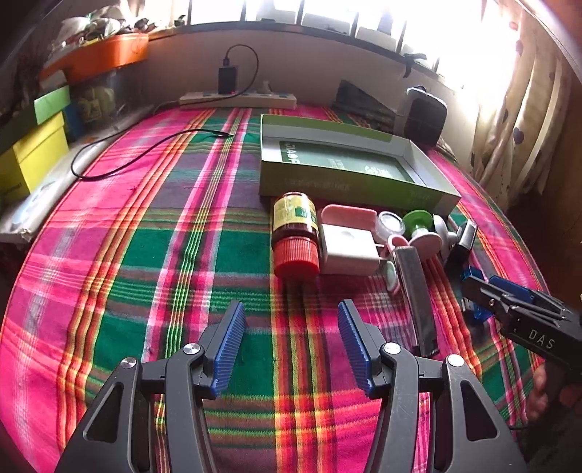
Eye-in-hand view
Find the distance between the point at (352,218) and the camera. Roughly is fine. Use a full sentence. The camera sees the point at (352,218) at a depth of 0.16 m.
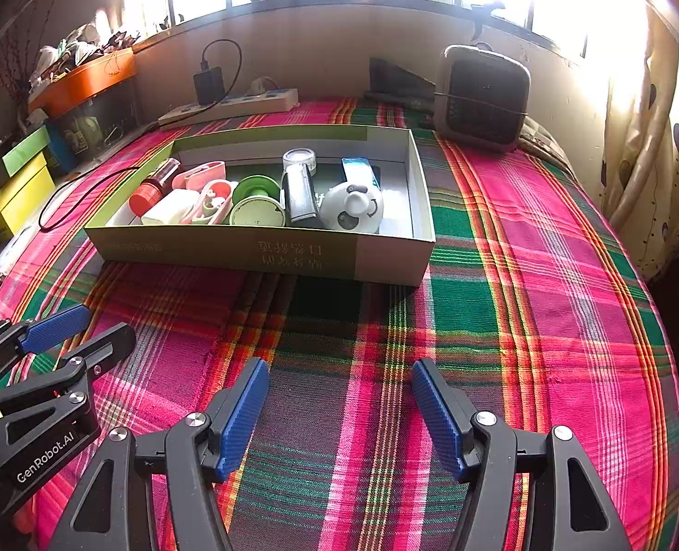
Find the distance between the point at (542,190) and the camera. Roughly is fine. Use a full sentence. The camera sees the point at (542,190) at a depth of 0.25 m.
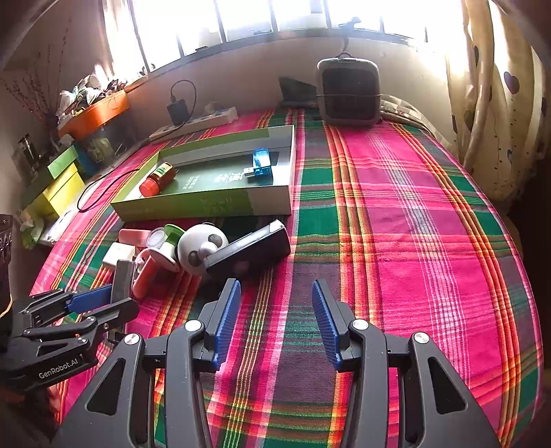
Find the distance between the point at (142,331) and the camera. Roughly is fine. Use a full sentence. The camera sees the point at (142,331) at a depth of 0.14 m.
